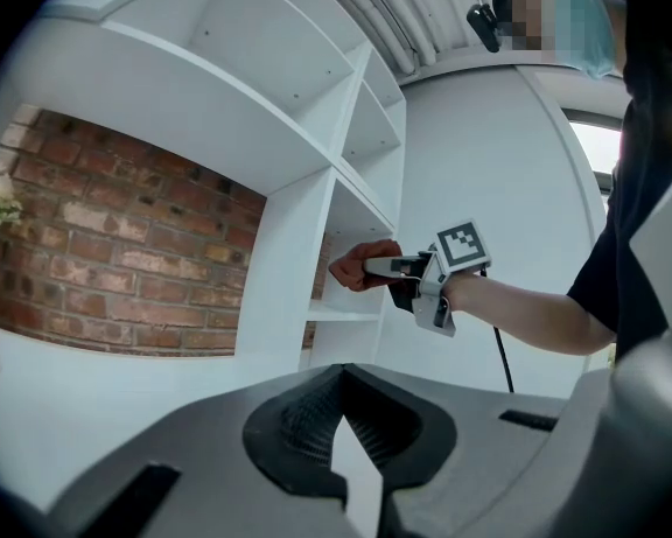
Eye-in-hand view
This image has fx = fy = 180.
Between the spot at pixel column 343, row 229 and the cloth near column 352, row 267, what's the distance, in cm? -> 25.5
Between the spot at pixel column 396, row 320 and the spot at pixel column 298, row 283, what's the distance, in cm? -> 61.8
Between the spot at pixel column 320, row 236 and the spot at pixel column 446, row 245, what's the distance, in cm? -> 18.3
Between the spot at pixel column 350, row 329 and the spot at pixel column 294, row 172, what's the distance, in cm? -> 43.3
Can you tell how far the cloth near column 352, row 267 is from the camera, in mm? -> 314
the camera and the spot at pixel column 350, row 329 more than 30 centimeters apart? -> Yes.
